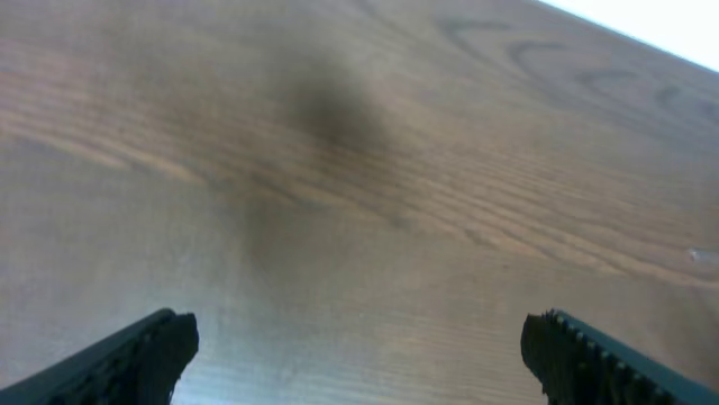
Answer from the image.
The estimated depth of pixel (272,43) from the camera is 35.3 cm.
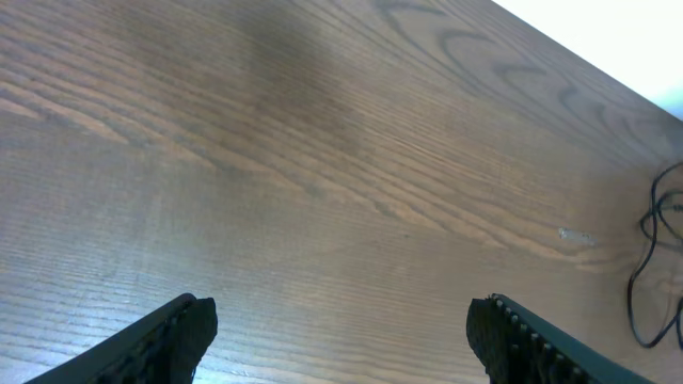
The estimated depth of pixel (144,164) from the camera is 29.4 cm.
